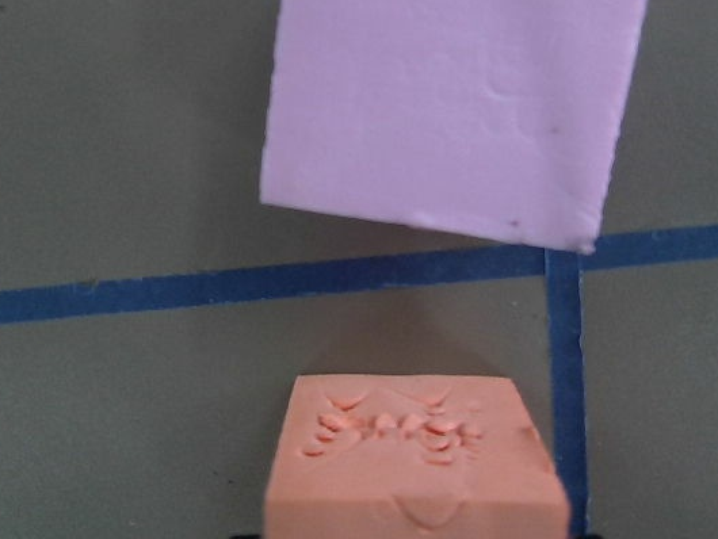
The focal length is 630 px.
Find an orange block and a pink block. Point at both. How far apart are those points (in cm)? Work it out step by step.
Orange block: at (417, 459), depth ≈ 12.8 cm
Pink block: at (458, 67), depth ≈ 10.8 cm
Offset in the image plane ≈ 7.5 cm
Depth offset = 12.8 − 10.8 = 2.0 cm
Distance = √(offset in the image plane² + depth offset²) = √(7.5² + 2.0²) = 7.8 cm
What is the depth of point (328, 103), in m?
0.109
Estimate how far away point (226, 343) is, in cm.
17.8
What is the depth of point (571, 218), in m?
0.112
